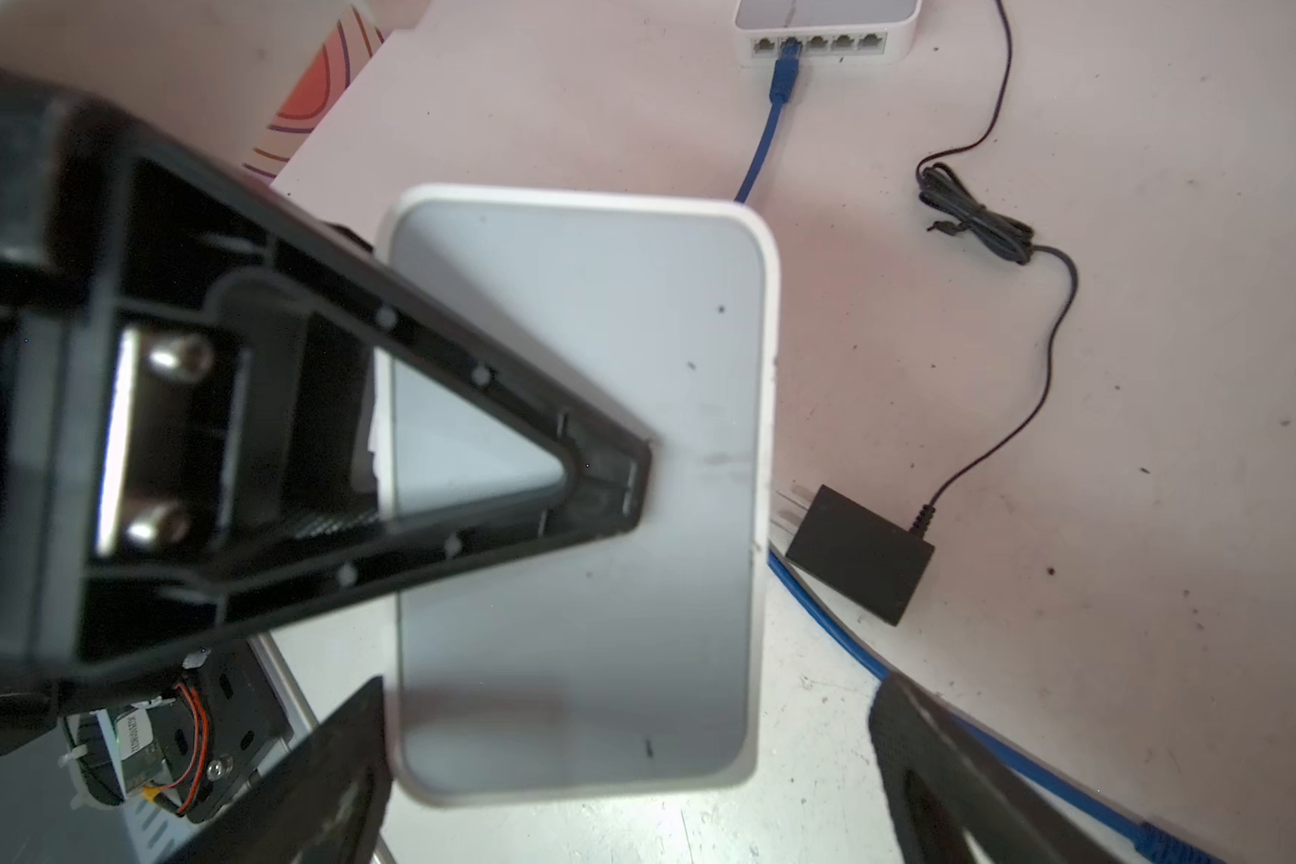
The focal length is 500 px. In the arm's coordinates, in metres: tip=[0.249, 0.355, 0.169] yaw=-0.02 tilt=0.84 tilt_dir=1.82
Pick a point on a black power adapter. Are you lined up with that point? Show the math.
Black power adapter: at (860, 553)
Going straight down, the gripper lands at: (621, 702)
Error right in the image ≈ 0.064 m
Error up in the image ≈ 0.033 m
Image right, in the arm's axes = (cos(yaw), sin(yaw)) = (cos(-0.02), sin(-0.02)) = (1.000, -0.020)
Image up, in the arm's axes = (-sin(yaw), cos(yaw)) = (0.020, 1.000)
Move = error right × image right + error up × image up = 0.064 × (1.000, -0.020) + 0.033 × (0.020, 1.000) = (0.065, 0.032) m
Target = tip + move = (0.249, 0.355) + (0.065, 0.032) = (0.314, 0.387) m
Length of the move = √(0.065² + 0.032²) = 0.072 m
Lined up (within 0.02 m)? 0.072 ≥ 0.02, so no
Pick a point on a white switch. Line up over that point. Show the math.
White switch: at (585, 346)
Going straight down, the gripper lands at: (621, 702)
Error right in the image ≈ 0.003 m
Error up in the image ≈ 0.056 m
Image right, in the arm's axes = (cos(yaw), sin(yaw)) = (cos(-0.02), sin(-0.02)) = (1.000, -0.020)
Image up, in the arm's axes = (-sin(yaw), cos(yaw)) = (0.020, 1.000)
Move = error right × image right + error up × image up = 0.003 × (1.000, -0.020) + 0.056 × (0.020, 1.000) = (0.004, 0.056) m
Target = tip + move = (0.249, 0.355) + (0.004, 0.056) = (0.253, 0.411) m
Length of the move = √(0.004² + 0.056²) = 0.056 m
Lined up to begin with (within 0.02 m)? 0.056 ≥ 0.02, so no
